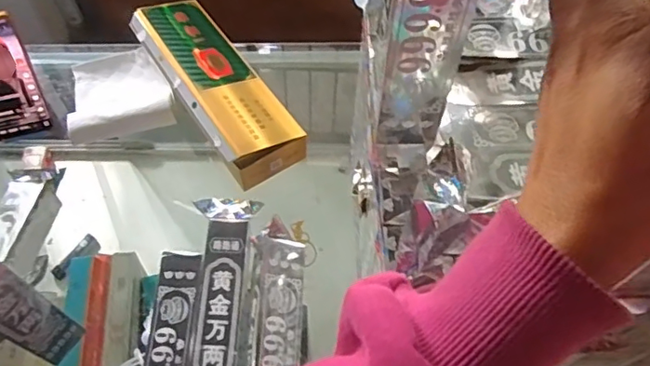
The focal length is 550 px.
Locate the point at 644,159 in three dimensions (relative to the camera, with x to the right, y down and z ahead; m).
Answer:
(0.106, -0.008, 0.193)

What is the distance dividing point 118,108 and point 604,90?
22.12 inches

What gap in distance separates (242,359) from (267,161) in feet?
0.69

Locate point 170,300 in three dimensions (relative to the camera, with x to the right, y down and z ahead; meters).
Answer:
(-0.146, 0.110, 0.512)

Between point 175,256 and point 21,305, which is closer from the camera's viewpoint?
point 21,305

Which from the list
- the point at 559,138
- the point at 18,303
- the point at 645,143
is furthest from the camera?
the point at 18,303

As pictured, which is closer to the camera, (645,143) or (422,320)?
(645,143)

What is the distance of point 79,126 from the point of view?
608mm

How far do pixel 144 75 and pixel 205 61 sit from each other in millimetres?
114

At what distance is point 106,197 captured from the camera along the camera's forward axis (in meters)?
0.86

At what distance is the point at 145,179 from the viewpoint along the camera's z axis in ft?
2.88

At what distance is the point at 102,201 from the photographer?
33.88 inches

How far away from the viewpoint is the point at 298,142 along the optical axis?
24.26 inches

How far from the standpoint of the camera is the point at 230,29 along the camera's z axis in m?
1.53

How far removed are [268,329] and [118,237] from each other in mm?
425

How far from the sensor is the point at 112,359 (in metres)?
0.67

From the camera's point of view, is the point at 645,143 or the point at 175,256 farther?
the point at 175,256

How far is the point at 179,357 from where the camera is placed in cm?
48.8

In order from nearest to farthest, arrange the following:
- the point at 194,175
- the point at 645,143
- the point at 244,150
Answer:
the point at 645,143, the point at 244,150, the point at 194,175

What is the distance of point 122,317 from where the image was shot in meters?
0.69

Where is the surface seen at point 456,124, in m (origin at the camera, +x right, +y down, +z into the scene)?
(0.092, -0.042, 0.397)

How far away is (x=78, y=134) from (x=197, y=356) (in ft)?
0.98

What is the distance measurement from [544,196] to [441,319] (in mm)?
62
